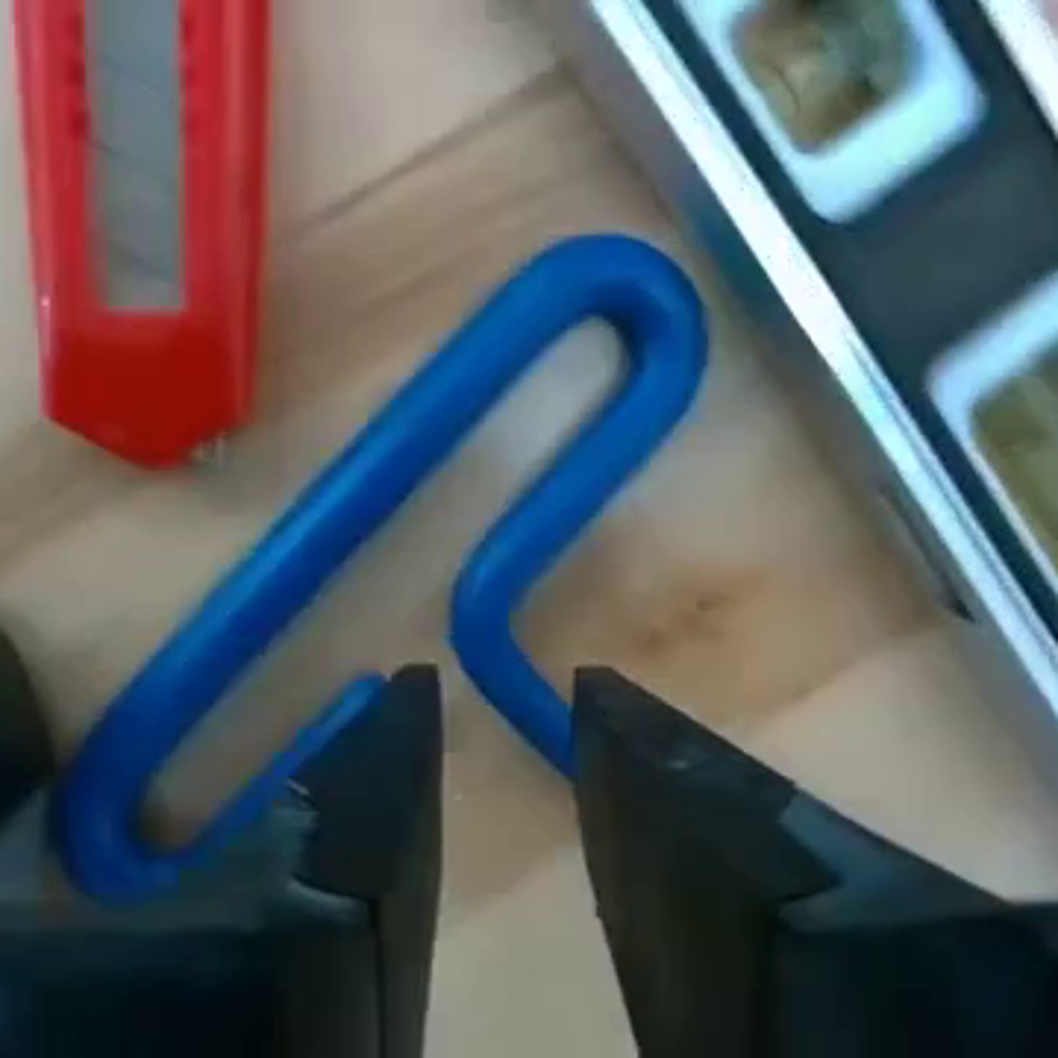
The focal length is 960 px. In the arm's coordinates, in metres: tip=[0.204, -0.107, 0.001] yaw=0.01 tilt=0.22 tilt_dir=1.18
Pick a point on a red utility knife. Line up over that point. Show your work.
Red utility knife: pixel (142, 69)
Spot straight below the gripper: (498, 682)
Gap right in the image ≈ -0.040 m
Gap up in the image ≈ 0.070 m
Image right, in the arm's axes = (cos(yaw), sin(yaw)) = (cos(0.01), sin(0.01)) = (1.000, 0.010)
Image up, in the arm's axes = (-sin(yaw), cos(yaw)) = (-0.010, 1.000)
Move = gap right × image right + gap up × image up = -0.040 × (1.000, 0.010) + 0.070 × (-0.010, 1.000) = (-0.041, 0.070) m
Target = tip + move = (0.204, -0.107) + (-0.041, 0.070) = (0.163, -0.037) m
Length of the move = √((-0.041)² + 0.070²) = 0.081 m
Lined up before the move (within 0.02 m)? 0.081 ≥ 0.02, so no
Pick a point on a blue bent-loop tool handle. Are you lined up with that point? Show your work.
Blue bent-loop tool handle: pixel (601, 277)
Spot straight below the gripper: (498, 682)
Gap right in the image ≈ 0.011 m
Gap up in the image ≈ 0.049 m
Image right, in the arm's axes = (cos(yaw), sin(yaw)) = (cos(0.01), sin(0.01)) = (1.000, 0.010)
Image up, in the arm's axes = (-sin(yaw), cos(yaw)) = (-0.010, 1.000)
Move = gap right × image right + gap up × image up = 0.011 × (1.000, 0.010) + 0.049 × (-0.010, 1.000) = (0.011, 0.049) m
Target = tip + move = (0.204, -0.107) + (0.011, 0.049) = (0.215, -0.058) m
Length of the move = √(0.011² + 0.049²) = 0.050 m
Lined up (within 0.02 m)? 0.050 ≥ 0.02, so no
